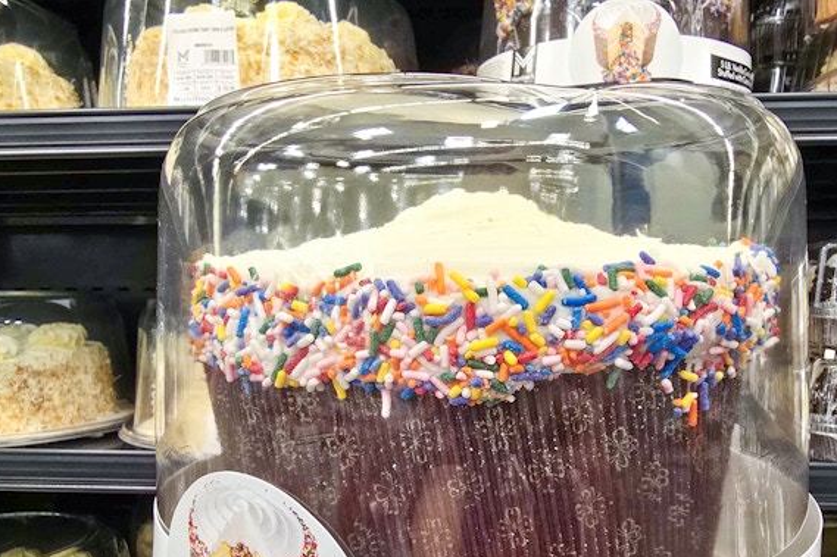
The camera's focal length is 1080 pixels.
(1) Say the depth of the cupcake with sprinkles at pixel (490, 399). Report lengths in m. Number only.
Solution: 0.358
